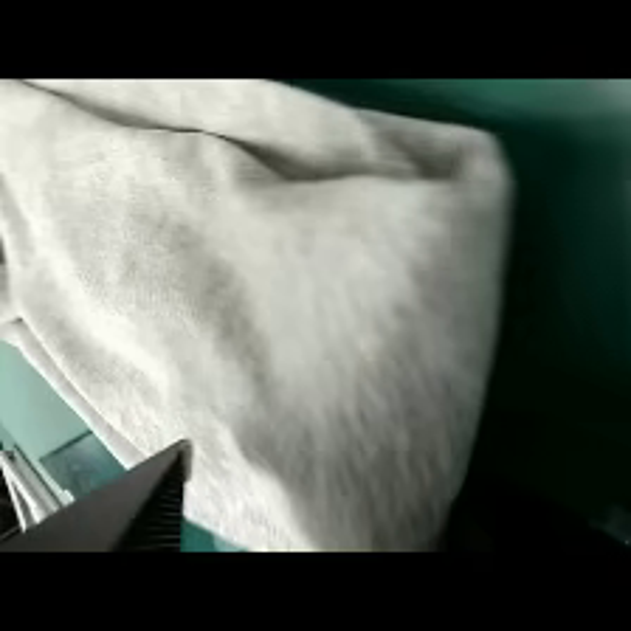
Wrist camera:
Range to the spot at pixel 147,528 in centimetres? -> 13.9
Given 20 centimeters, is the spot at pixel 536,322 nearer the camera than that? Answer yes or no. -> Yes.
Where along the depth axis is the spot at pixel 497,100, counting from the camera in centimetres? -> 11.6
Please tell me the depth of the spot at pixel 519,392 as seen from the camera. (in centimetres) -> 13.8
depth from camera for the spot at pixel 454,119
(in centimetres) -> 12.4
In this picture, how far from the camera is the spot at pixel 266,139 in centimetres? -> 15.4
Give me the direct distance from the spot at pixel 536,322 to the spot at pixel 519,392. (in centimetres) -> 1.7
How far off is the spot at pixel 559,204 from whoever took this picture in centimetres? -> 11.6
